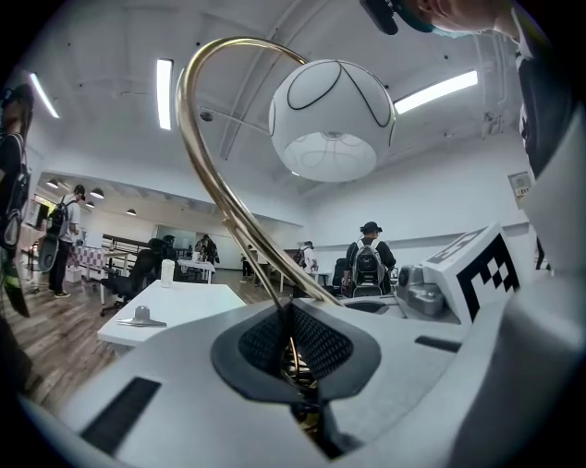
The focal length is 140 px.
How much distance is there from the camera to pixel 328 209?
383.9cm

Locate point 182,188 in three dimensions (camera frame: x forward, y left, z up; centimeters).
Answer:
(250.1, 241.6, 99.0)

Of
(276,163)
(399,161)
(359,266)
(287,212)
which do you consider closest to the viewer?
(359,266)

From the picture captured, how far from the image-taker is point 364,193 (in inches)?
119.04

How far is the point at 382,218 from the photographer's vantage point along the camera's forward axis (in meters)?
2.658

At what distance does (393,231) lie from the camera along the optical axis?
244.4cm

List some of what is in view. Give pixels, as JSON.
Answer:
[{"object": "stem", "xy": [213, 182]}, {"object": "shade", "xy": [330, 119]}]

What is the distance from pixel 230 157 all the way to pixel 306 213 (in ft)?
9.132

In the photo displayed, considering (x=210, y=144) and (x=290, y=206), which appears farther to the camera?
(x=290, y=206)

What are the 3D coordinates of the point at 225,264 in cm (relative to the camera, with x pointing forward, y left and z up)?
(587.0, 306.6, -138.7)

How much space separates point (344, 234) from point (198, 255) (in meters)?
3.790

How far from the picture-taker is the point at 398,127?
1718mm

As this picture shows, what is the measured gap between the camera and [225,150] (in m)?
2.821

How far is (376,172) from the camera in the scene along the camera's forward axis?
9.232 ft

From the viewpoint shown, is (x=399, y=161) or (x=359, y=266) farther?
(x=399, y=161)

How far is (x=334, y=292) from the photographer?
9.580 feet

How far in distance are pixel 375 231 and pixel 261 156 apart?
3.009 metres

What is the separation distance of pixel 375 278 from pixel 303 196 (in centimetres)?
367.1
